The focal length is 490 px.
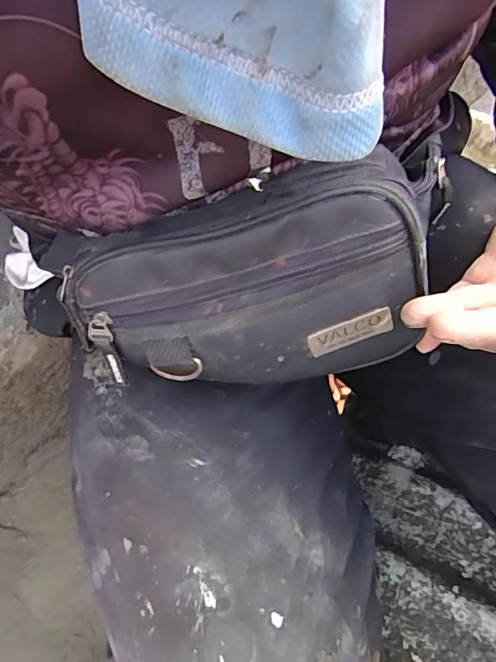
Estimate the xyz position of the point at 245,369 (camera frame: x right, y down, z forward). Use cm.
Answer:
(-0.1, 2.2, 27.8)

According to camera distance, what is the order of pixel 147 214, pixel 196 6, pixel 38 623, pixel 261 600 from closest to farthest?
1. pixel 196 6
2. pixel 147 214
3. pixel 261 600
4. pixel 38 623

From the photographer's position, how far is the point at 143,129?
192 mm

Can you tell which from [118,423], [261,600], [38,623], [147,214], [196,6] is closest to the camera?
[196,6]

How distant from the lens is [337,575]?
0.274 meters

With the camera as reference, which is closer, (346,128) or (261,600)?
(346,128)

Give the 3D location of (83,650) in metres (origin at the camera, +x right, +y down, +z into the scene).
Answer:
(-0.167, 0.325, 0.496)

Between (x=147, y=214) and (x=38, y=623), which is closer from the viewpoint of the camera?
(x=147, y=214)

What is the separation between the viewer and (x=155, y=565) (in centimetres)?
26.7

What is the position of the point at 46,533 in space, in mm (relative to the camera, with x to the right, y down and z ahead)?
(-237, 238, 571)

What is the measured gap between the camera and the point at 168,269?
0.234 meters

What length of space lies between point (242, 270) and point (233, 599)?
169mm

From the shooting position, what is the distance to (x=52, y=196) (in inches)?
8.43

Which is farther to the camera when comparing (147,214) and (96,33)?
(147,214)

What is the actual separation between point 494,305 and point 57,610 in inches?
20.96

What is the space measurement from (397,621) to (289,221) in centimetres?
31.1

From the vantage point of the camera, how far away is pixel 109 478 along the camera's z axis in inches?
11.66

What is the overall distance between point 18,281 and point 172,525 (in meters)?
0.236

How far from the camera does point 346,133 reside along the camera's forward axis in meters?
0.155

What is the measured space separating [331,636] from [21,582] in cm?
42.7

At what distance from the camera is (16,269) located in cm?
38.8

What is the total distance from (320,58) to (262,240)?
0.096 meters

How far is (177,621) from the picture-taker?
0.256m
